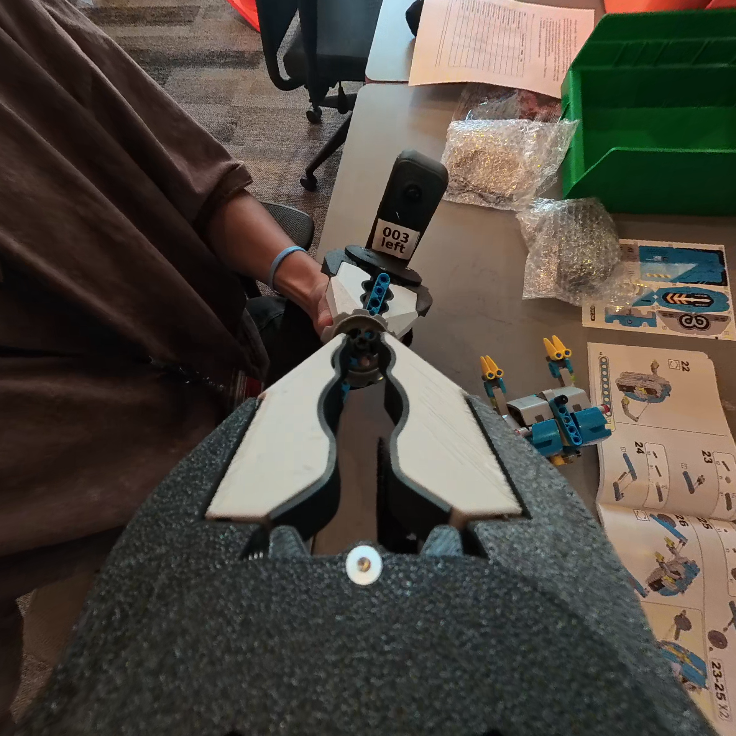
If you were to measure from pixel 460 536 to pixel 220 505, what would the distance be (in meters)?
0.050

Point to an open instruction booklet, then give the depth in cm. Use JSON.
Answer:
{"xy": [661, 470], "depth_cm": 31.9}

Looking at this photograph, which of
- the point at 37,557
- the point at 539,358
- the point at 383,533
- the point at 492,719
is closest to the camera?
the point at 492,719

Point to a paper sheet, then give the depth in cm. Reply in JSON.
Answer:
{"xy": [498, 43], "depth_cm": 48.9}

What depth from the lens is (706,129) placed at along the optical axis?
0.440 m

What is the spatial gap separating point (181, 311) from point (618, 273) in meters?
0.499

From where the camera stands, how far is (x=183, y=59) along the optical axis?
1661 mm

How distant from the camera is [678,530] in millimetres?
309

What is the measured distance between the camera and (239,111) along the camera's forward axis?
1515 mm

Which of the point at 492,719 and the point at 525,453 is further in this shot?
the point at 525,453

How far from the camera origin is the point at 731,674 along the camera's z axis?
28.4cm

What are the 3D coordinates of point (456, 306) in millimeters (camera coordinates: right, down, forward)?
(117, -81, 410)

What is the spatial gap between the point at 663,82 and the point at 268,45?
3.248 feet

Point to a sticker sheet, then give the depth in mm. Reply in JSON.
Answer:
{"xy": [657, 294], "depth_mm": 386}

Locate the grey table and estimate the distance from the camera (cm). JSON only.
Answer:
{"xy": [470, 278], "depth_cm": 41.8}

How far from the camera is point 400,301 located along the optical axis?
8.46 inches

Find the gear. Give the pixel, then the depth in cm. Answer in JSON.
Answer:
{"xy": [354, 323], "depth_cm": 15.4}

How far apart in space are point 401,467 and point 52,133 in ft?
1.208

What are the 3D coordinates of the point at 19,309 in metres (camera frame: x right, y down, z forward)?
(-0.248, -0.042, 0.220)

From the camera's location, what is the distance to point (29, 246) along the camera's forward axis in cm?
21.8

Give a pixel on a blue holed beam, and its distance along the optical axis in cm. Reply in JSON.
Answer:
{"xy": [376, 293], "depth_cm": 18.4}

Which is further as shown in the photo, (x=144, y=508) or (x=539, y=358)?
(x=539, y=358)

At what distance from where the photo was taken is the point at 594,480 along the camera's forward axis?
34.0cm
